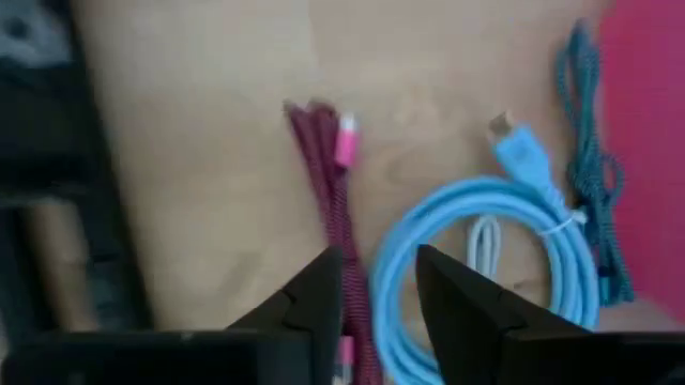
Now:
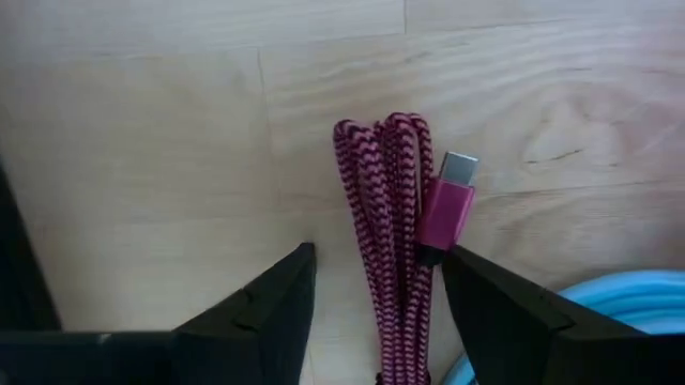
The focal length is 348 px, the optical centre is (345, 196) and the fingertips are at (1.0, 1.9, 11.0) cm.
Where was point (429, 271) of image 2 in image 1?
[344, 180]
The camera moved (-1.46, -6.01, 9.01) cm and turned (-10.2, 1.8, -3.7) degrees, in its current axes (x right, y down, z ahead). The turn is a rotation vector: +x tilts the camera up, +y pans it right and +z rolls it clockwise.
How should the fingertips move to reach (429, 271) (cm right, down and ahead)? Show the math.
In image 1: (344, 180)
Lens distortion: small
Without the rotation = (344, 180) rotated by (10.2, -1.8, 3.7) degrees = (336, 116)
Shift in y = 116 - 271 = -155 px
Pixels from centre = 116 - 196 = -80 px
Depth = (focal length * move down - pixels from centre * move ahead) / shift = (348 * (-6.01) - (-80) * 9.01) / (-155) = (-2091.48 - (-720.8)) / (-155) = -1370.68 / (-155) = 8.8 cm
Right of the camera = (x - centre x) * depth / focal length = (429 - 345) * 8.8 / 348 = 2.1 cm
Down from the camera = (y - centre y) * depth / focal length = (271 - 196) * 8.8 / 348 = 1.9 cm
Offset = (right, down, depth) - fingertips = (2.1, 1.9, 8.8) - (1.0, 1.9, 11.0) = (1.1, 0.0, -2.2) cm
If I closed now, would that point be between the fingertips? yes
